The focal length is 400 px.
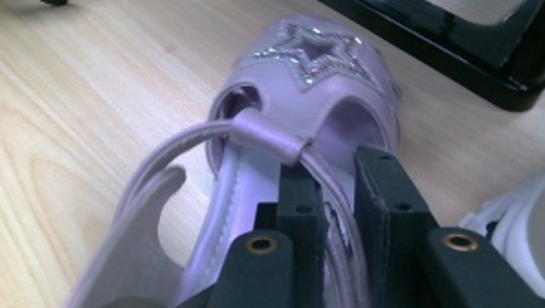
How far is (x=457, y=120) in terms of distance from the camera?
0.575 ft

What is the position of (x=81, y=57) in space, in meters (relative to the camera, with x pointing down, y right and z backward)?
(-0.050, -0.098, -0.212)

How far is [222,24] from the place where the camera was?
0.732 ft

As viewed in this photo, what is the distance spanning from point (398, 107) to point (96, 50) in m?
0.157

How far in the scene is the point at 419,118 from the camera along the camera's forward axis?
0.177 metres

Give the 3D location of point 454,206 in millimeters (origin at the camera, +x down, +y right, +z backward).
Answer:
(20, 71, -151)

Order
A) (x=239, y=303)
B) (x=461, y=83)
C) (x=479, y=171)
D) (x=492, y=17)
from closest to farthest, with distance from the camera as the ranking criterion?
1. (x=239, y=303)
2. (x=479, y=171)
3. (x=461, y=83)
4. (x=492, y=17)

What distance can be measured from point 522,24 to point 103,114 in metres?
0.206

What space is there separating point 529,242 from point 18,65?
0.770 ft

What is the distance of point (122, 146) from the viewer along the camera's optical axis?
17.8 centimetres

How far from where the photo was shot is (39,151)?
0.178m

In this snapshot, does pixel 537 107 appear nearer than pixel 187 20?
Yes

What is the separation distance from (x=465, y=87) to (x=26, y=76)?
0.706ft

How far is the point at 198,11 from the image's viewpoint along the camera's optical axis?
0.231 meters

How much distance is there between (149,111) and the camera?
0.619 feet

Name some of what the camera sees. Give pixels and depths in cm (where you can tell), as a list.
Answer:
- black rack [465, 31]: 18.9 cm
- purple sandal [316, 76]

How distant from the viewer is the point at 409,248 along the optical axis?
0.241ft

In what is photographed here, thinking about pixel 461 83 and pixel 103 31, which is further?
pixel 103 31
